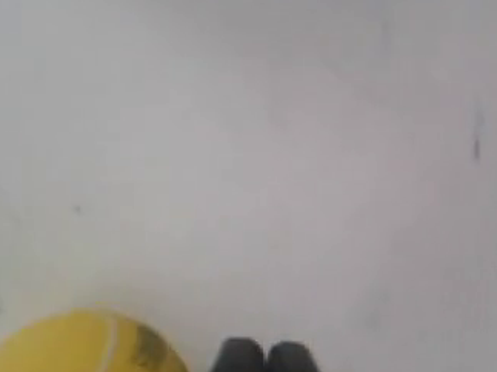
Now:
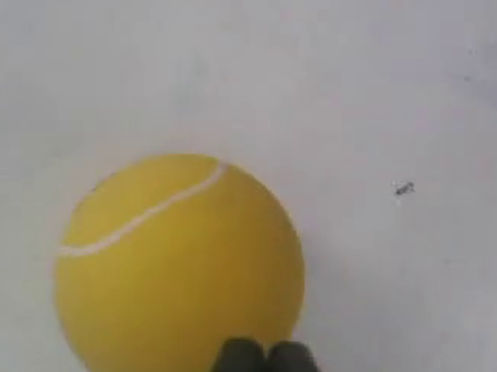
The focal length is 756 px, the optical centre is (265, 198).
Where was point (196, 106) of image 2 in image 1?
[375, 329]
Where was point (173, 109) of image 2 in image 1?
[357, 330]
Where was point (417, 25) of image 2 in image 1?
out of view
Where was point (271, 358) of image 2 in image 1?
on the gripper
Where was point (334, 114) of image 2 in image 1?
[484, 340]
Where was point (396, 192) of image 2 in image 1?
out of view
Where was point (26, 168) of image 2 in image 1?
out of view
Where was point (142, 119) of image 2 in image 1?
[333, 337]
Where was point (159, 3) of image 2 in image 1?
[357, 245]
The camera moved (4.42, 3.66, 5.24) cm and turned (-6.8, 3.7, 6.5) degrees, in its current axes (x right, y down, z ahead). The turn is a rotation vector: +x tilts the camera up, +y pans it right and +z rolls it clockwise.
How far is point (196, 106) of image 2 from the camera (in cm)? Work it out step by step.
Match in image 1: (375, 329)
Lens distortion: small
With the camera's turn undone = (375, 329) rotated by (6.8, -3.7, -6.5) degrees = (333, 227)
Parallax in x = 333 - 196 = 137 px
Pixels from centre = 333 - 265 = 68 px
Depth = (focal length * move right - pixels from centre * move ahead) / parallax = (756 * 4.42 - 68 * 5.24) / 137 = (3341.52 - 356.32) / 137 = 2985.2 / 137 = 21.8 cm
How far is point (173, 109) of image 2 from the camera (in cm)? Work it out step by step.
Match in image 1: (357, 330)
Lens distortion: small
With the camera's turn undone = (357, 330) rotated by (6.8, -3.7, -6.5) degrees = (316, 230)
Parallax in x = 316 - 173 = 143 px
Pixels from centre = 316 - 265 = 51 px
Depth = (focal length * move right - pixels from centre * move ahead) / parallax = (756 * 4.42 - 51 * 5.24) / 143 = (3341.52 - 267.24) / 143 = 3074.28 / 143 = 21.5 cm
